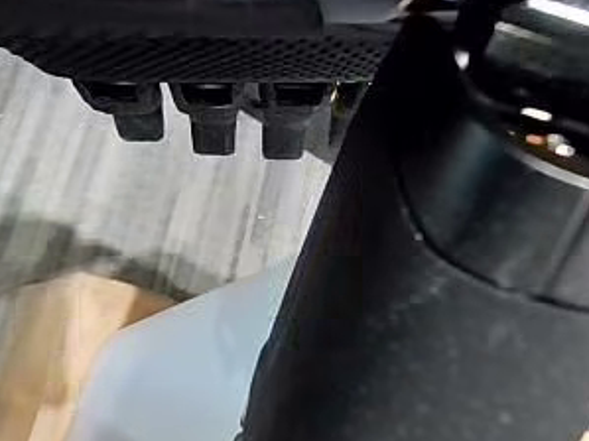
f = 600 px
The surface at x=87, y=396 to the surface at x=288, y=65, how far? 14 in
Judge whether the surface at x=109, y=359 lies more than 40 in away from the camera. no
Can you see whether the surface at x=87, y=396 or the surface at x=363, y=32 is farther from the camera? the surface at x=87, y=396
Given the surface at x=146, y=280 and the surface at x=359, y=361, return the one closer to the camera. the surface at x=359, y=361
I'd like the distance from the camera to the surface at x=288, y=65. 3 in
Depth to the surface at x=259, y=420, please. 3 in
